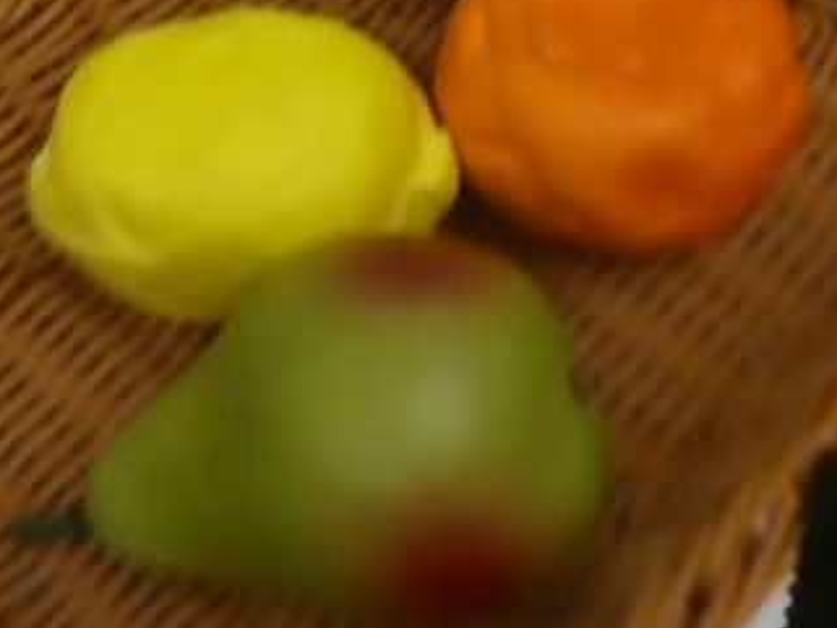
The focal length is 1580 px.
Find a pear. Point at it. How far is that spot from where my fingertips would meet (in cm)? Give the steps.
Where the fingertips would meet: pixel (301, 502), depth ≈ 12.4 cm
Pear: pixel (381, 444), depth ≈ 23.9 cm
Ahead = object depth − fingertip depth = 23.9 − 12.4 = 11.5 cm
Right of the fingertips ≈ 1.5 cm
Down from the fingertips ≈ 1.9 cm
Total distance = √(ahead² + right² + down²) = √(11.5² + 1.5² + 1.9²) = 11.8 cm
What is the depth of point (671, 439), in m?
0.308
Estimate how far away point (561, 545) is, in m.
0.250
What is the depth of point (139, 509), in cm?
29.0
